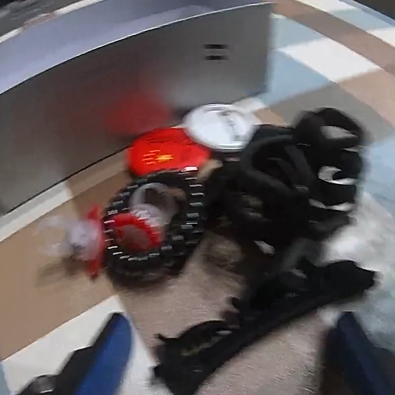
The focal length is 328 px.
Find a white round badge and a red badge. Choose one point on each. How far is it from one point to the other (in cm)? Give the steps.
White round badge: at (220, 127), depth ≈ 17.3 cm
Red badge: at (166, 152), depth ≈ 16.1 cm
Offset in the image plane ≈ 3.2 cm
Depth offset = 17.3 - 16.1 = 1.2 cm
Total distance = sqrt(offset in the image plane^2 + depth offset^2) = sqrt(3.2^2 + 1.2^2) = 3.4 cm
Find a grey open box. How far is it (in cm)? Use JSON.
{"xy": [110, 85], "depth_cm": 13.9}
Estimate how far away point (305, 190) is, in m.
0.104
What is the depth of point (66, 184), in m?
0.160
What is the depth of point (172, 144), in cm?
16.5
